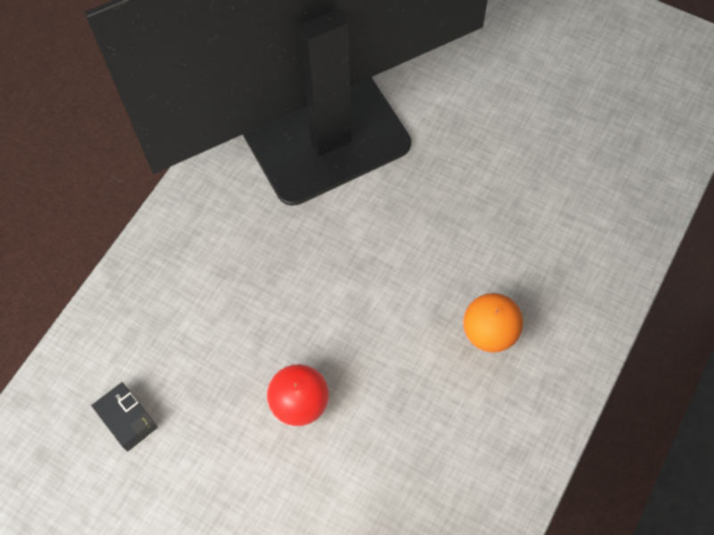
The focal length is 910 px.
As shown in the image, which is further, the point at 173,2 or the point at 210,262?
the point at 210,262

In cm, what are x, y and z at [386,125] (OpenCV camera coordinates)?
(4.5, -21.4, 137.5)

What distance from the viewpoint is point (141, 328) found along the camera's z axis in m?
1.255

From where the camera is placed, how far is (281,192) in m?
1.330

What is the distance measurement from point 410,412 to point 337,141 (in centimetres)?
41.4

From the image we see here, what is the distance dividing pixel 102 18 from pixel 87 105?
4.965ft

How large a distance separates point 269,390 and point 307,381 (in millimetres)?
53

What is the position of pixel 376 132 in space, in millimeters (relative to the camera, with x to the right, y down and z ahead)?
(29, -203, 1370)

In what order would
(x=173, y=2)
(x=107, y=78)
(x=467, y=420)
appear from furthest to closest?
1. (x=107, y=78)
2. (x=467, y=420)
3. (x=173, y=2)

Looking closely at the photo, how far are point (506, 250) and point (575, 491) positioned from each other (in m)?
0.876

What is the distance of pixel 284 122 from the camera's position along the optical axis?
1.379 meters

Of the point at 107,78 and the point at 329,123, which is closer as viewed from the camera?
the point at 329,123

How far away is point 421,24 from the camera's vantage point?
1.246 metres

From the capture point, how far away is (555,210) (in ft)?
4.340

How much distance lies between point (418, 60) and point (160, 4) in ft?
1.820

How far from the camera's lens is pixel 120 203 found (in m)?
2.269

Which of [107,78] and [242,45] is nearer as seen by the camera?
[242,45]

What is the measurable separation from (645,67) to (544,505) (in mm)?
705

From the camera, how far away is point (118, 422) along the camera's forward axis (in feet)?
3.833

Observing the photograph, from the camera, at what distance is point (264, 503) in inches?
45.47

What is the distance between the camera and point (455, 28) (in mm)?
1296

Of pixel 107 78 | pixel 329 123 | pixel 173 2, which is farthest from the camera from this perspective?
pixel 107 78

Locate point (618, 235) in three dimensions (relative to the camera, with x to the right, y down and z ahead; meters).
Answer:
(0.374, -0.045, 1.305)
